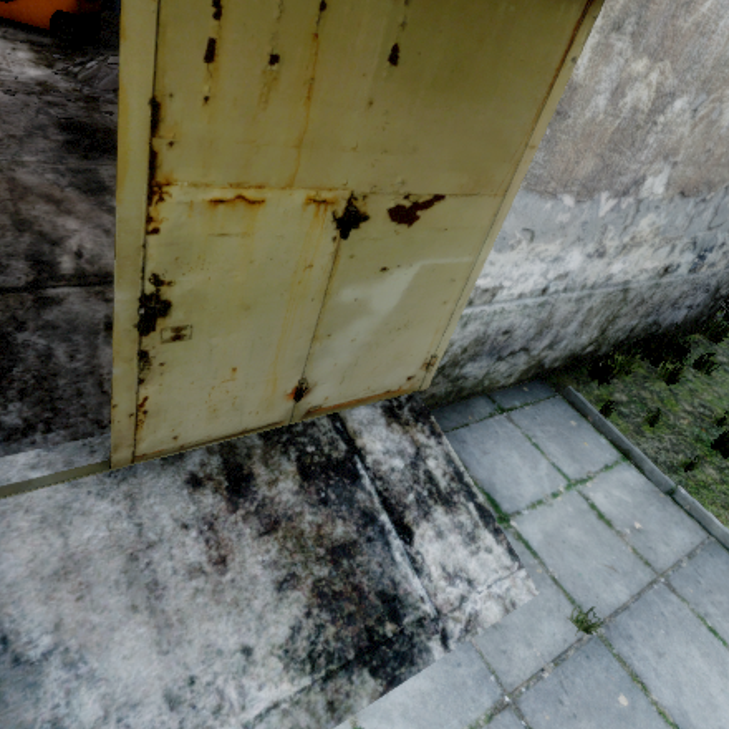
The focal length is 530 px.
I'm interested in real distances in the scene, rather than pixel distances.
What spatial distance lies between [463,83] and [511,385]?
4.00 m

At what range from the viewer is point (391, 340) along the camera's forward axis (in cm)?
439

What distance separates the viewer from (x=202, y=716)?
3.14 m

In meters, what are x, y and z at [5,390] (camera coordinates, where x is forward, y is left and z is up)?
(3.92, 2.63, -0.17)

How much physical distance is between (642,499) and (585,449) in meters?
0.68

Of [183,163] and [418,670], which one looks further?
[418,670]

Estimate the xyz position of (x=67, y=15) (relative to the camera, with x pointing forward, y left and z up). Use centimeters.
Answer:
(1051, 637, 747)

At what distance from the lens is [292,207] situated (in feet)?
9.78

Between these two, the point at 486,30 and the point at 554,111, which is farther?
the point at 554,111

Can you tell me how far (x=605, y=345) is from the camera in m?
7.13

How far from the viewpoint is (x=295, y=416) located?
4.39m

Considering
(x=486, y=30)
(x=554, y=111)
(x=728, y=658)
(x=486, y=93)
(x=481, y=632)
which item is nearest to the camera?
(x=486, y=30)

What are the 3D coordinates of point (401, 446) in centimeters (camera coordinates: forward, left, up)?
(474, -32, -69)

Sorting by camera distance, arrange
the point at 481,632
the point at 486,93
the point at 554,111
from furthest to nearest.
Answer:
the point at 481,632 → the point at 554,111 → the point at 486,93

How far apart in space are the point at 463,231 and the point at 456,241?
0.29 ft

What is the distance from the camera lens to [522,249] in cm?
457

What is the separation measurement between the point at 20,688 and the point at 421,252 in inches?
135

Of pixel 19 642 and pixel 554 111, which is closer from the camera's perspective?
pixel 19 642

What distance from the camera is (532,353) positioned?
6.08m

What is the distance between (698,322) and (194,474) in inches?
328

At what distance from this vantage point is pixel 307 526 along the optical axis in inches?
157

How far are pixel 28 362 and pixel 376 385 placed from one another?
9.19ft

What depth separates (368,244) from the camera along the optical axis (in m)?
3.50
